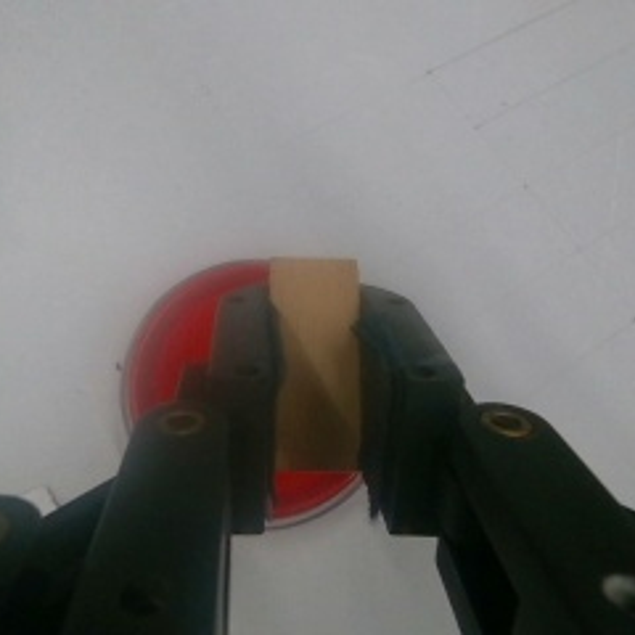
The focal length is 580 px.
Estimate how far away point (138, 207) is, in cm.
20.1
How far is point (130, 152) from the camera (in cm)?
20.9
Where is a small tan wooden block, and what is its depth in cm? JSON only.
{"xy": [313, 284], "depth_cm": 9.6}
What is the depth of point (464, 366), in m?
0.189
